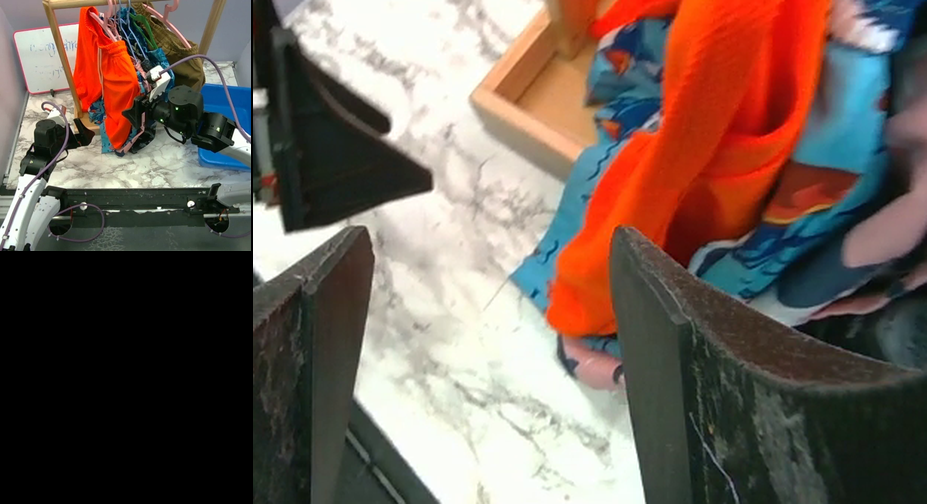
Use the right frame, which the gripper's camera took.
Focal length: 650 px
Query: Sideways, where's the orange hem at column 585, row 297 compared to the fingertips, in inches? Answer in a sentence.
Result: The side offset from the fingertips to the orange hem at column 585, row 297 works out to 1.9 inches right.
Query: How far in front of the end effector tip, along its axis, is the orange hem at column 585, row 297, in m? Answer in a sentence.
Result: The along-axis distance from the fingertips to the orange hem at column 585, row 297 works out to 0.107 metres.
